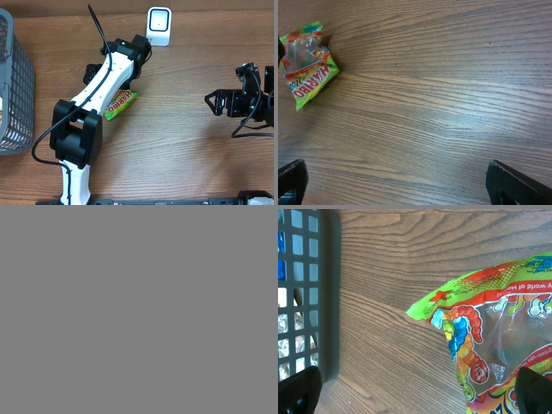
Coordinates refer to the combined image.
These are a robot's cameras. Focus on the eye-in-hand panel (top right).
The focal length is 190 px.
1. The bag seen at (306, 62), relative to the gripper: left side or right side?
Left.
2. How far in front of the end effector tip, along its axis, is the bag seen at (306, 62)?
12.6 inches.
